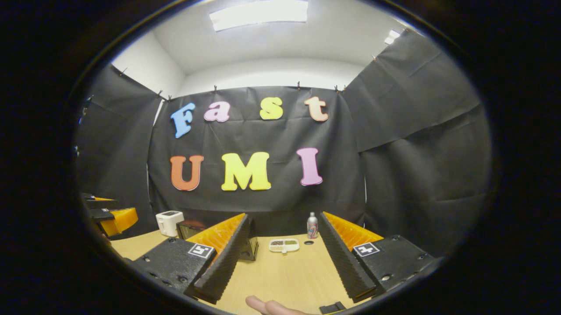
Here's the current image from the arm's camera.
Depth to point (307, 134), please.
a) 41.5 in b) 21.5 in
a
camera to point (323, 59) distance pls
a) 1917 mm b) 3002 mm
a
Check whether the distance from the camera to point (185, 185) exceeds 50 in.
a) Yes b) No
b
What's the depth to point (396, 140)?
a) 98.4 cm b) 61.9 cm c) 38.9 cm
b
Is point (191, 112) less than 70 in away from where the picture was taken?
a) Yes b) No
a
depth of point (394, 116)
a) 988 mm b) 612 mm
b
